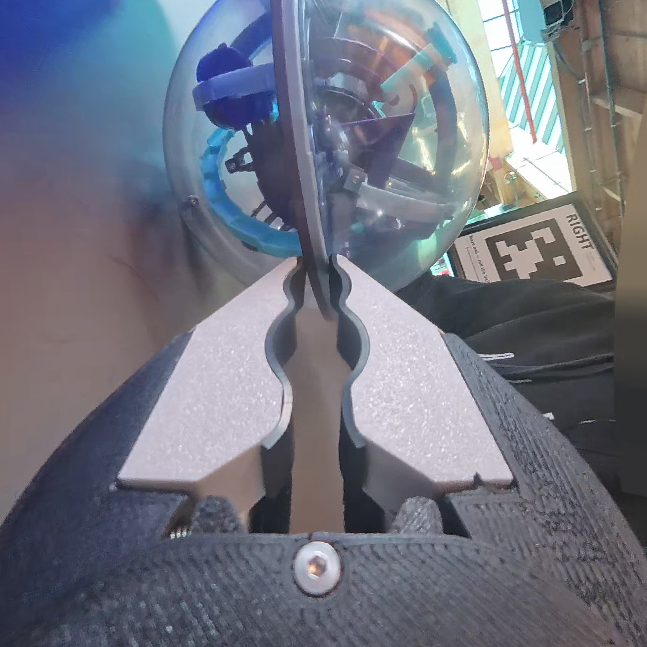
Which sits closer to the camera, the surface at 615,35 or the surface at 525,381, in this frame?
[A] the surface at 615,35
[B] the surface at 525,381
[B]
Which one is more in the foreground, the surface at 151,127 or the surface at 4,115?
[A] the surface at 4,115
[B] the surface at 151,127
[A]
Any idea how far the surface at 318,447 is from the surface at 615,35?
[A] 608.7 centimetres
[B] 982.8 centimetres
[A]
